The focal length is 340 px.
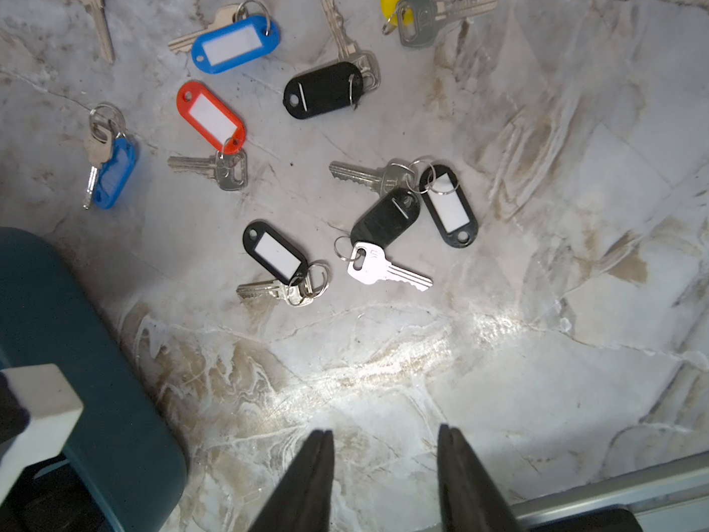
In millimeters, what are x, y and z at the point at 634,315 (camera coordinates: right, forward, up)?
(165, 184, -27)

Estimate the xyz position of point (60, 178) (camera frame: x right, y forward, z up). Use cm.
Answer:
(-19.5, 24.6, 5.5)

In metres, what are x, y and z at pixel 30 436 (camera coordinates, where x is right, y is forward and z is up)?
(-0.126, 0.148, -0.062)

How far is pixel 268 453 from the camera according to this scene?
0.259 meters

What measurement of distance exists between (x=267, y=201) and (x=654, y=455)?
0.936 ft

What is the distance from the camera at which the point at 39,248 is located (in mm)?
243

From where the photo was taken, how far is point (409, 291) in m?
0.210

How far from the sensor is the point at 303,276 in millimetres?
218

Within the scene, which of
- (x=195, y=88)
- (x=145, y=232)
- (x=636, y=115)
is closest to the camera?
(x=636, y=115)

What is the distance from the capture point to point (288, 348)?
237mm

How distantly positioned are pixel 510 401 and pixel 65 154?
0.328 meters

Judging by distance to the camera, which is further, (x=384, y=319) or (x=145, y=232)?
(x=145, y=232)

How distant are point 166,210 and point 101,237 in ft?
0.179

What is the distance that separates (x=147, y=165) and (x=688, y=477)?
0.389 m

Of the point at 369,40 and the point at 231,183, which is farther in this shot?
the point at 231,183

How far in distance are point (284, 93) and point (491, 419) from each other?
0.228 metres

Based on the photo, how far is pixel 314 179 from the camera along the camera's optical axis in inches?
8.20

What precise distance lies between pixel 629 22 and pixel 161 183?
281mm

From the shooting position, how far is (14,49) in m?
0.232

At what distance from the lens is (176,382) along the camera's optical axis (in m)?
0.262

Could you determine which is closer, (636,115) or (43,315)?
(636,115)

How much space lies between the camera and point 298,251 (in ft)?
0.710

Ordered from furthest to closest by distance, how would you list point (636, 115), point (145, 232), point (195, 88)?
point (145, 232) > point (195, 88) > point (636, 115)
